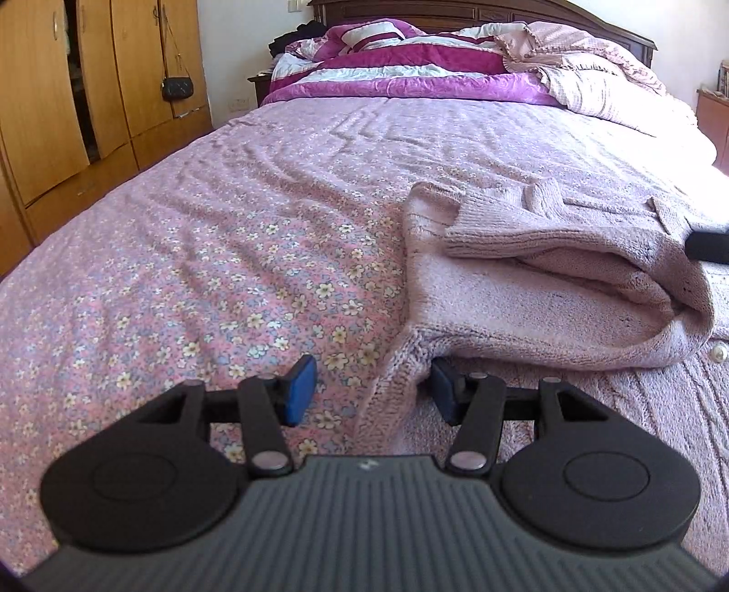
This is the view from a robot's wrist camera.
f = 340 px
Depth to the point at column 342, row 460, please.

62 millimeters

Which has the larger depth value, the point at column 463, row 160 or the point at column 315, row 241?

the point at column 463, row 160

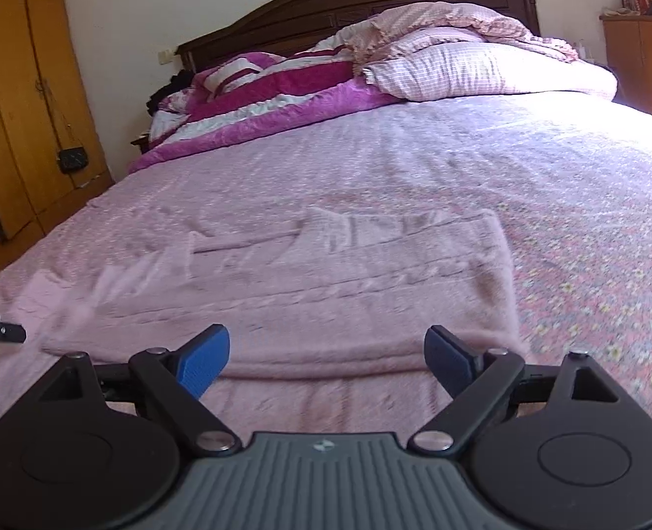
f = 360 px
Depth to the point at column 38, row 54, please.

1623 millimeters

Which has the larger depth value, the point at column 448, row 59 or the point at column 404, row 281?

the point at column 448, row 59

